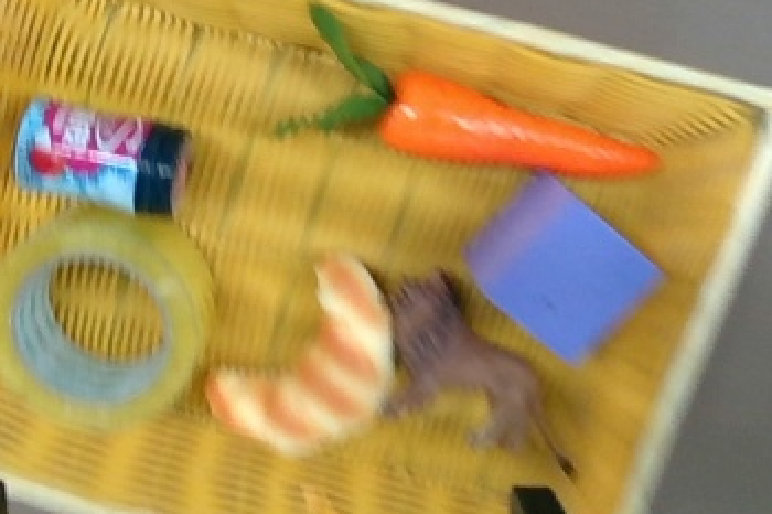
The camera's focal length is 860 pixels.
1. Which border of the frame, right or left, lies nearest the tape at pixel [84, 389]?
a: left
b: right
a
2. Which side of the image, left or right, is farther from the yellow basket at pixel [109, 16]?
a: left
b: right
b
